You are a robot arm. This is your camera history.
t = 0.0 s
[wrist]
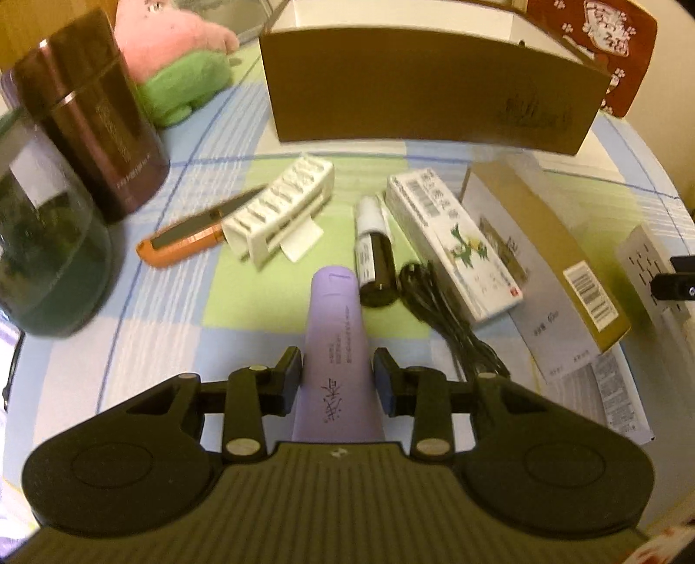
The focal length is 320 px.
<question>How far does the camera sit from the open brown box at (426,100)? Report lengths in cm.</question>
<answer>Approximately 25.4 centimeters</answer>
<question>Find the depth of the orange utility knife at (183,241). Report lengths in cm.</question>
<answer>Approximately 22.0 centimeters</answer>
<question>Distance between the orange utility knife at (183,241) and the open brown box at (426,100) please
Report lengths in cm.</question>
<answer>Approximately 23.8 centimeters</answer>
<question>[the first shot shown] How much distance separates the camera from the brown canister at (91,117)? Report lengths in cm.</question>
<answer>Approximately 17.5 centimeters</answer>
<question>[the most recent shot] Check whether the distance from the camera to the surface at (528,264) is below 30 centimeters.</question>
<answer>Yep</answer>
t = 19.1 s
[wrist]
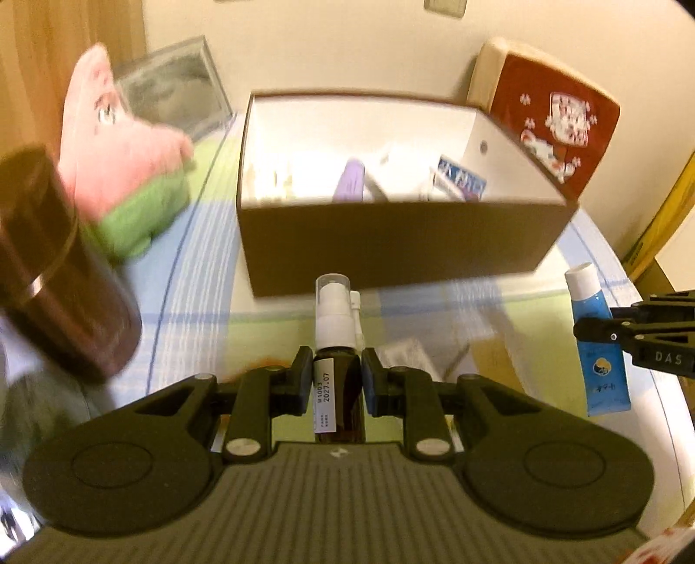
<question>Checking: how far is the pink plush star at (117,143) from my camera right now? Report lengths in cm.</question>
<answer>Approximately 24.5 centimeters</answer>
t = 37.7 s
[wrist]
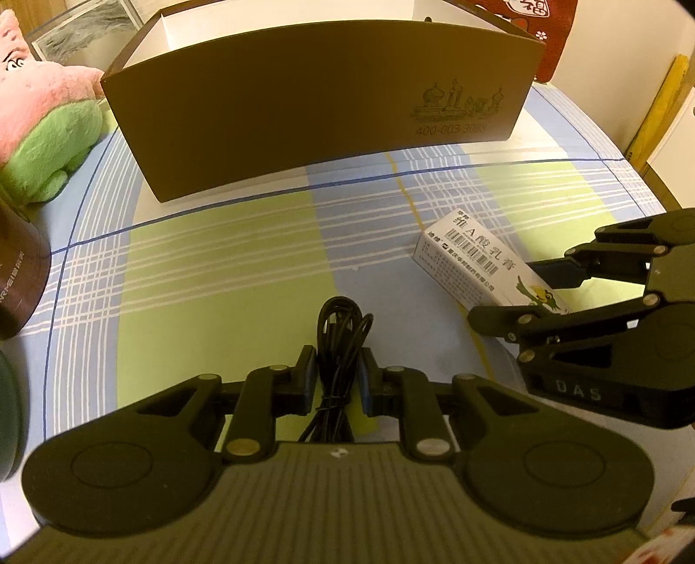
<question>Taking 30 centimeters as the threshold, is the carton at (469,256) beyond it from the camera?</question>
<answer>Nope</answer>
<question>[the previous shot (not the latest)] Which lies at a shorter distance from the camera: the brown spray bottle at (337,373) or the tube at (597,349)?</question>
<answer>The brown spray bottle</answer>
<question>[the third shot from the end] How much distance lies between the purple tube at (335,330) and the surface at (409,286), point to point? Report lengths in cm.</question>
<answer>Approximately 6.6 centimeters</answer>
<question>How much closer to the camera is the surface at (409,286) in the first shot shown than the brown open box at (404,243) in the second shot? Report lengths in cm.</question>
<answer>8.3 centimeters</answer>
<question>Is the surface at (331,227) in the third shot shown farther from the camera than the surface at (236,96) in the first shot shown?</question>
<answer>Nope</answer>
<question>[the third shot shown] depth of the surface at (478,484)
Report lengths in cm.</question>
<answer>Approximately 4.6 centimeters</answer>
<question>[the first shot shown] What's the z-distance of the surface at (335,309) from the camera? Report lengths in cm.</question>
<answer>Approximately 15.6 centimeters</answer>
